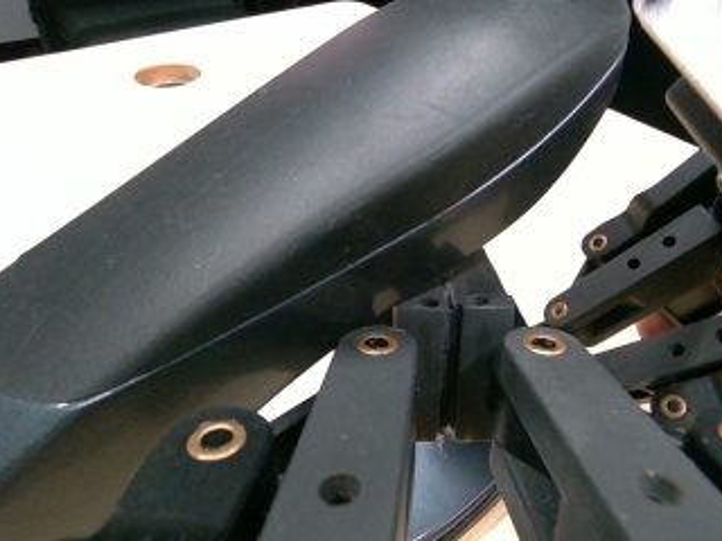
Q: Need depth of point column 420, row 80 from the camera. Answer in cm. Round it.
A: That's 8 cm.
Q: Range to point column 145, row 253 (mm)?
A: Depth: 83 mm.
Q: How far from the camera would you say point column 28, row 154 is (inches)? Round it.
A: 12 in or so.
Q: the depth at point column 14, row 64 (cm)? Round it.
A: Looks like 39 cm.
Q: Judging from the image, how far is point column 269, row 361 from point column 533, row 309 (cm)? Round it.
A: ~17 cm
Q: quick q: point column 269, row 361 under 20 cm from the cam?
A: yep
